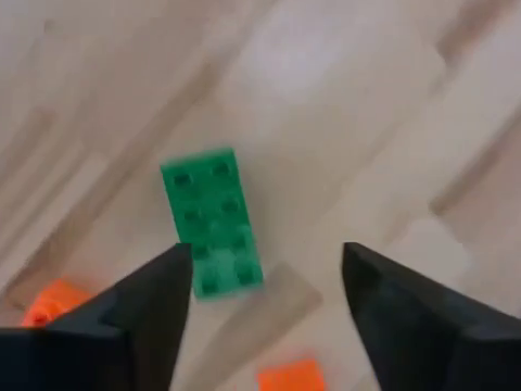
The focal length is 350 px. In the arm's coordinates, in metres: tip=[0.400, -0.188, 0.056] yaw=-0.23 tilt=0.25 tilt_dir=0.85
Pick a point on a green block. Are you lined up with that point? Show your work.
Green block: pixel (201, 175)
Going straight down, the gripper lands at: (254, 235)
Offset right in the picture ≈ -0.021 m
Offset up in the picture ≈ 0.025 m
Picture right, in the arm's axes = (cos(yaw), sin(yaw)) = (cos(-0.23), sin(-0.23)) = (0.974, -0.228)
Picture up, in the arm's axes = (-sin(yaw), cos(yaw)) = (0.228, 0.974)
Move = offset right × picture right + offset up × picture up = -0.021 × (0.974, -0.228) + 0.025 × (0.228, 0.974) = (-0.015, 0.029) m
Goal = tip + move = (0.400, -0.188) + (-0.015, 0.029) = (0.385, -0.159) m
Distance to move = √((-0.015)² + 0.029²) = 0.033 m
Lined up (within 0.02 m)? 0.033 ≥ 0.02, so no
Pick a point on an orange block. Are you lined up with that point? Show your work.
Orange block: pixel (291, 374)
Going straight down, the gripper lands at: (254, 235)
Offset right in the picture ≈ 0.026 m
Offset up in the picture ≈ -0.085 m
Picture right, in the arm's axes = (cos(yaw), sin(yaw)) = (cos(-0.23), sin(-0.23)) = (0.974, -0.228)
Picture up, in the arm's axes = (-sin(yaw), cos(yaw)) = (0.228, 0.974)
Move = offset right × picture right + offset up × picture up = 0.026 × (0.974, -0.228) + (-0.085) × (0.228, 0.974) = (0.006, -0.089) m
Goal = tip + move = (0.400, -0.188) + (0.006, -0.089) = (0.406, -0.277) m
Distance to move = √(0.006² + (-0.089)²) = 0.089 m
Lined up (within 0.02 m)? 0.089 ≥ 0.02, so no
